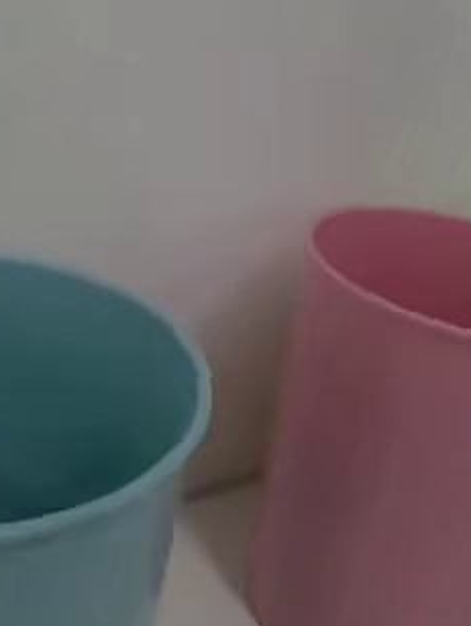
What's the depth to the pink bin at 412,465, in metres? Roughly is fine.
about 0.39 metres
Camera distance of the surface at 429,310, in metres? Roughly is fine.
about 0.50 metres
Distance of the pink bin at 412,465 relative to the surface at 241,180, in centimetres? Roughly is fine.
about 18 centimetres
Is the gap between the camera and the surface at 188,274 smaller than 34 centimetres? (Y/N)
N
